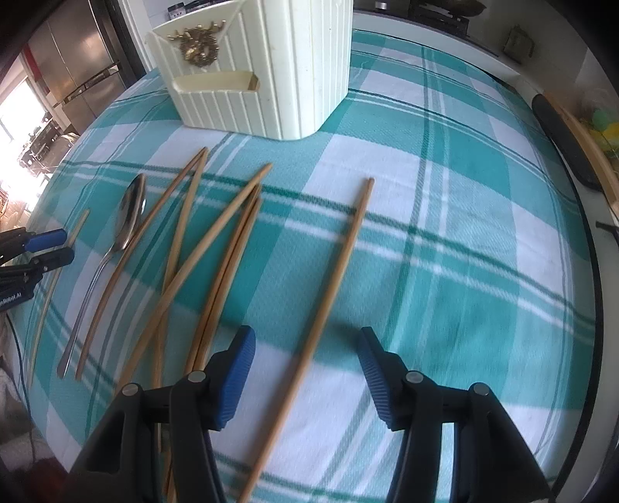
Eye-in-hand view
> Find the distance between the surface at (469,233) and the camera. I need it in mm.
142
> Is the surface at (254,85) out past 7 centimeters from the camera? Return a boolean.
true
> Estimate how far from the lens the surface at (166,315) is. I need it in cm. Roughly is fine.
13
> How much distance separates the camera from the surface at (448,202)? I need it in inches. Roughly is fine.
6
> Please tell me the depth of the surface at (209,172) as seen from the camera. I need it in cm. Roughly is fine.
17
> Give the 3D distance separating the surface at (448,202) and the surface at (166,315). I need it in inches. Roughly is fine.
8
